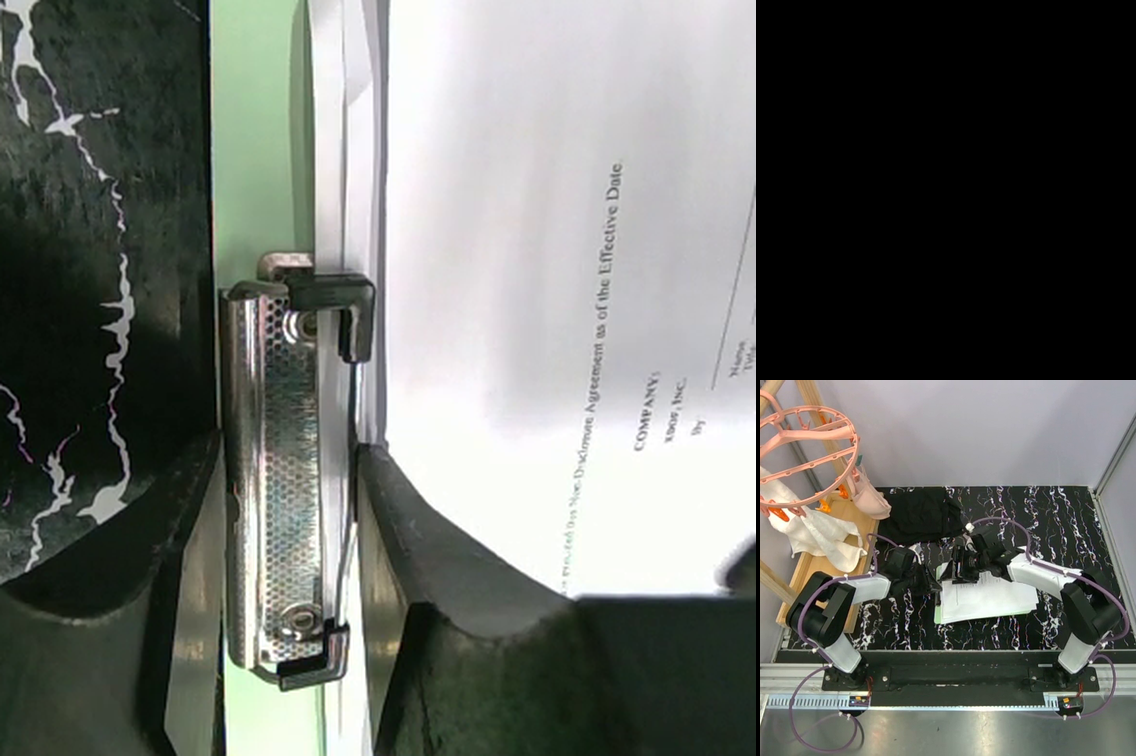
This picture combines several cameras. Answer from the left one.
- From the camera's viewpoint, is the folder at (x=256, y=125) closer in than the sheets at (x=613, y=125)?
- yep
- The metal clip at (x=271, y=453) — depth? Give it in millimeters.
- 144 mm or so.
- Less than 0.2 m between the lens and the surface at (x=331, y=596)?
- yep
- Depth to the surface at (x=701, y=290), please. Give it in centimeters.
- It's roughly 17.6 cm from the lens.
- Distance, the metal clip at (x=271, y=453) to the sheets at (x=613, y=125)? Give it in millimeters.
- It's about 94 mm.
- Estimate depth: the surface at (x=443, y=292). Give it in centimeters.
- Roughly 15.3 cm.
